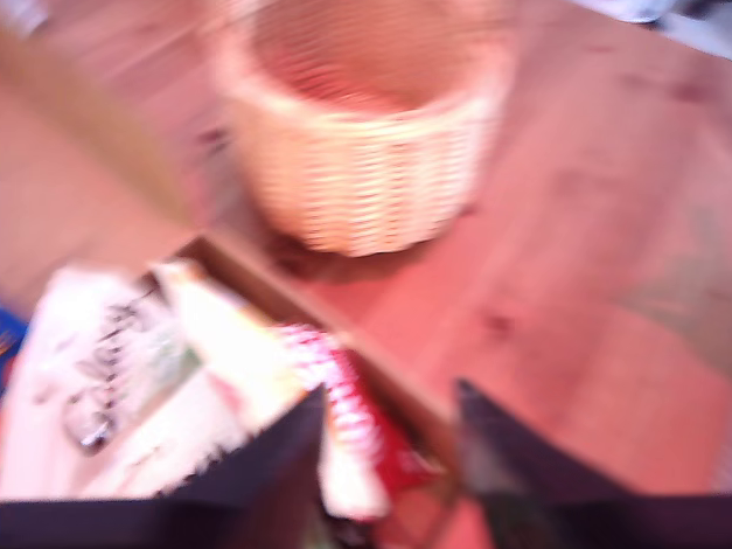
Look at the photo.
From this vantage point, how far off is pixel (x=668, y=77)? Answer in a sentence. Seen from the camera, pixel (x=668, y=77) lies at a depth of 0.533 m.
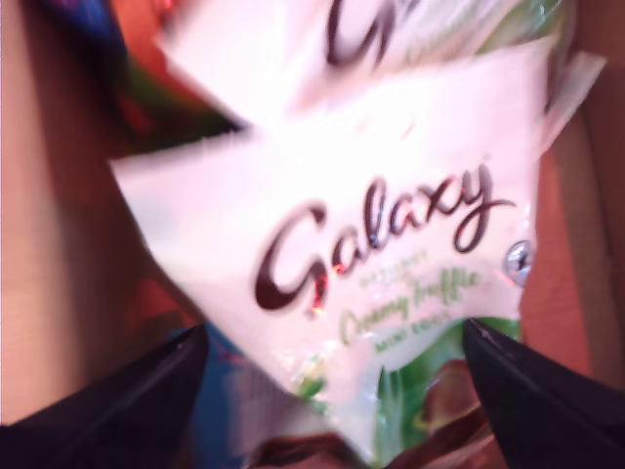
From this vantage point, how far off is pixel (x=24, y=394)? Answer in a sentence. Seen from the camera, pixel (x=24, y=394) lies at a depth of 0.114 m.
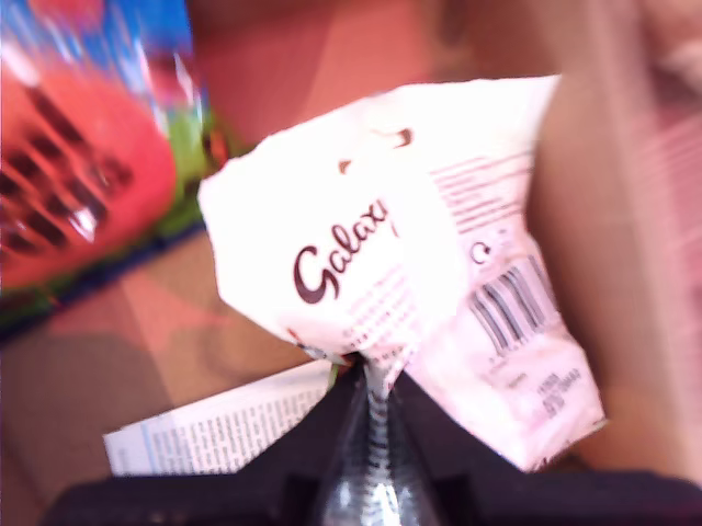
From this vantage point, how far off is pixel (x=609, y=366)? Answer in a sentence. Seen from the camera, pixel (x=609, y=366) lies at a depth of 0.168 m.
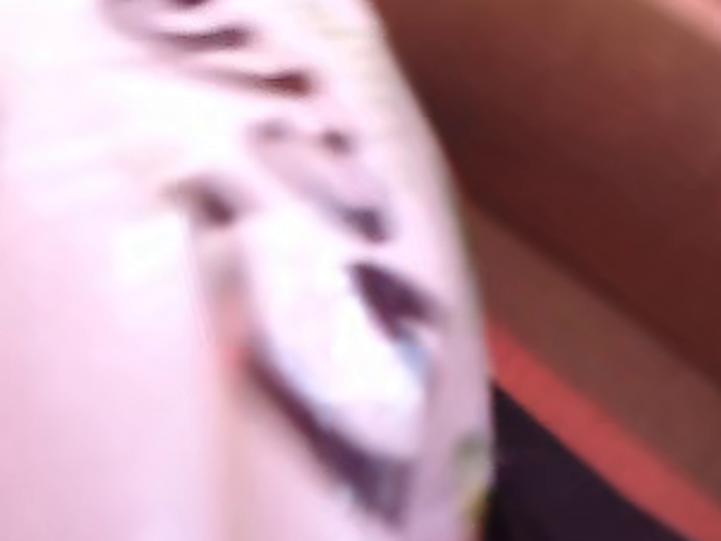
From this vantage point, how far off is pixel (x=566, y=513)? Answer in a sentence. Seen from the camera, pixel (x=566, y=513) lies at a depth of 0.097 m.
